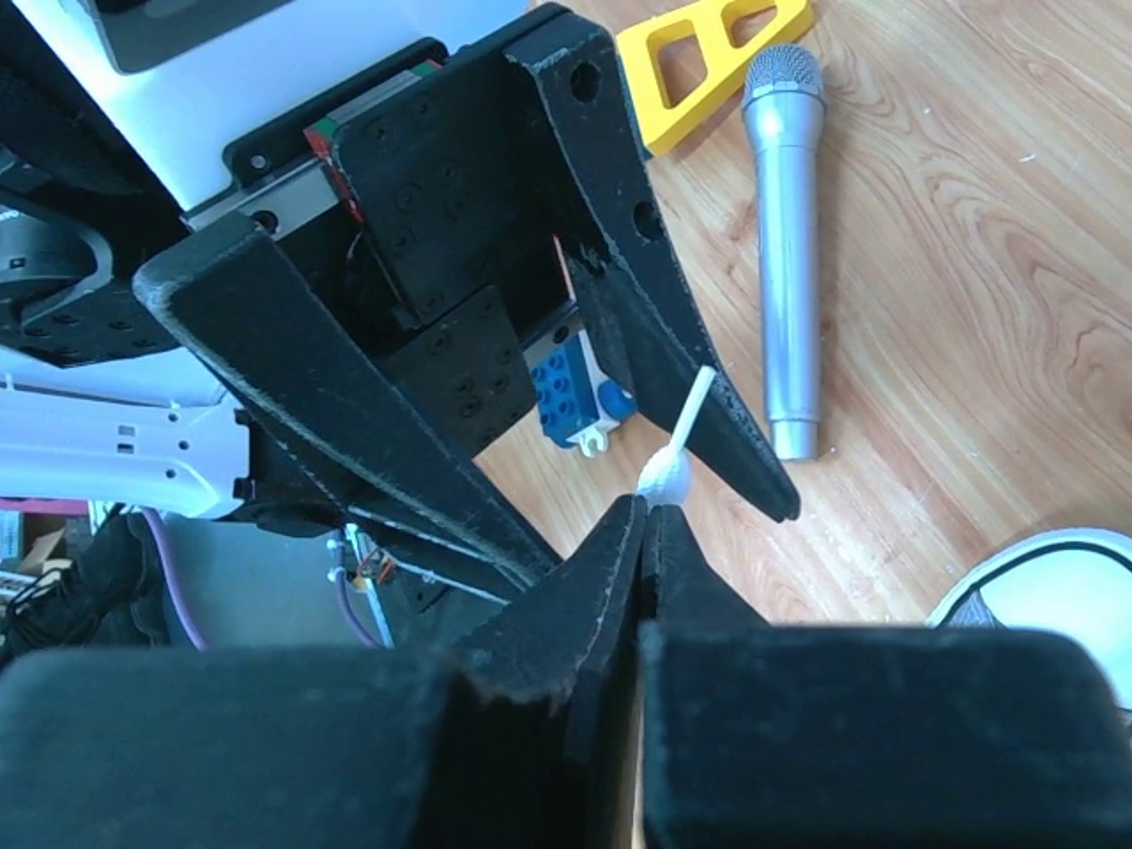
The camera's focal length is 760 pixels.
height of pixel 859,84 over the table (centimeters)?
~0.0 cm
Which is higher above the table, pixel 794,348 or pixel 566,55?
Pixel 566,55
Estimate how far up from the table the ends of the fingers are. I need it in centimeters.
~26.2 cm
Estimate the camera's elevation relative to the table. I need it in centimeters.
~38.2 cm
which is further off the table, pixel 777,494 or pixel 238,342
Pixel 238,342
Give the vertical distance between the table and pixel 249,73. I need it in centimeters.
~32.6 cm
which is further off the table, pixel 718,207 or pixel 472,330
Pixel 472,330
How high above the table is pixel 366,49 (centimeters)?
~30.9 cm
